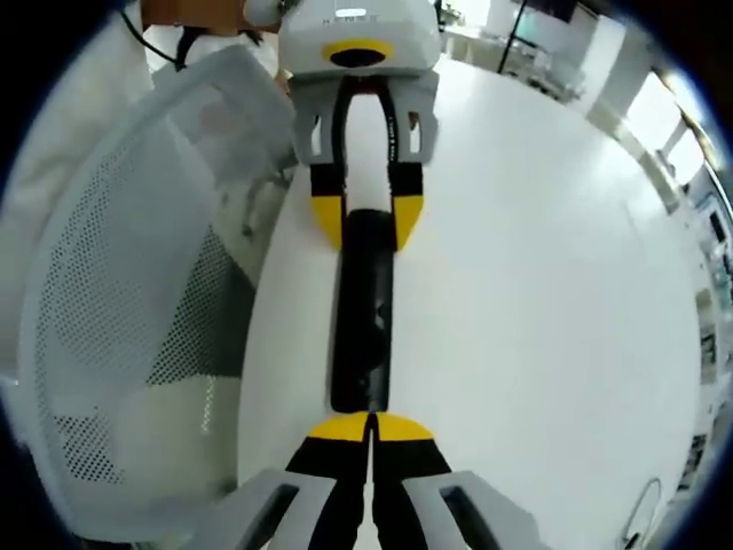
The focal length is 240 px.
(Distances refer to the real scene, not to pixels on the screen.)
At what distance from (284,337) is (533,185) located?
1.064 ft

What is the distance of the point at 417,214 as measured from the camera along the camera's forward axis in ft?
0.546

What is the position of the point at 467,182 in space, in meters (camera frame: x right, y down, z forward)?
(0.107, -0.116, 0.224)

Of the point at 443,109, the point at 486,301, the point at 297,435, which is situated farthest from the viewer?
the point at 443,109

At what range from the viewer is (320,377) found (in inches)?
6.34

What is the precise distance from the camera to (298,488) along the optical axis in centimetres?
5.0

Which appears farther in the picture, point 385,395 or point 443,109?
point 443,109

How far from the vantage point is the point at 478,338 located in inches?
6.78

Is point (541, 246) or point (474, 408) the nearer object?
point (474, 408)

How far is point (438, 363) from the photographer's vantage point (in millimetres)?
166

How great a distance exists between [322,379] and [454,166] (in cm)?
24.8

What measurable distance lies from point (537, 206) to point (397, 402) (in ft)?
0.848

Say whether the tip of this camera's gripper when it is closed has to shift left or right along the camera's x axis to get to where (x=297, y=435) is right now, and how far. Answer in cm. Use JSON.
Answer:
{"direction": "left", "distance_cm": 6.1}

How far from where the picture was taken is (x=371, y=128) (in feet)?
0.821

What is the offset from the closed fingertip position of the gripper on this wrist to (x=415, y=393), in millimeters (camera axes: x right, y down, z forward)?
(23, 17, 32)

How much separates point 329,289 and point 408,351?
74mm

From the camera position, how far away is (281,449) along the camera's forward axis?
0.466ft

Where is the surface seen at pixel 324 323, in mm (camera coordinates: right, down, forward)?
(-31, 23, 173)

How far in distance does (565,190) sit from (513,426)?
313 millimetres

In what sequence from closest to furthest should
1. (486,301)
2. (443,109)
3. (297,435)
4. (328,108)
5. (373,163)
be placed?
1. (328,108)
2. (297,435)
3. (486,301)
4. (373,163)
5. (443,109)

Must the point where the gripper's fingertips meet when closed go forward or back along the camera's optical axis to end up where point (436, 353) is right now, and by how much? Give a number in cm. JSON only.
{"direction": "forward", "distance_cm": 4.1}

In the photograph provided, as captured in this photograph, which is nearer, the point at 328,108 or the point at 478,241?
the point at 328,108

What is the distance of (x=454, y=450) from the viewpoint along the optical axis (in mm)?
144

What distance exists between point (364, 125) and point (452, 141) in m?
0.113

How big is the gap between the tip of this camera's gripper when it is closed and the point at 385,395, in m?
0.031

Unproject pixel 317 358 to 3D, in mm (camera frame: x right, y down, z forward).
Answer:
(-35, 47, 165)

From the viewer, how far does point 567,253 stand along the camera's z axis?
0.201 metres
